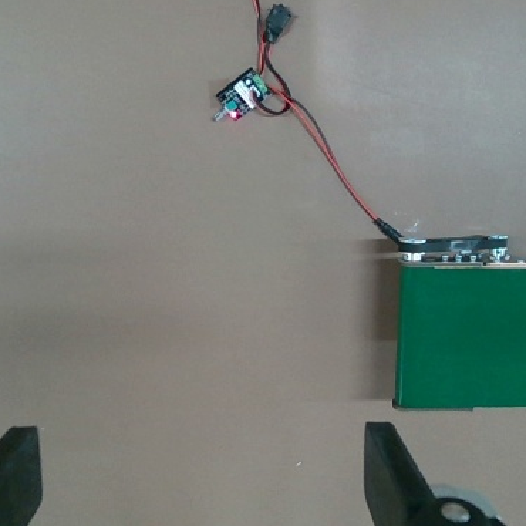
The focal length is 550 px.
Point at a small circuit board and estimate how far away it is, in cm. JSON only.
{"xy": [246, 91], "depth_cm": 58.5}
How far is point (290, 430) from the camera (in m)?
0.648
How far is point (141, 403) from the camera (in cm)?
64.2
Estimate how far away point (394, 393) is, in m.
0.584
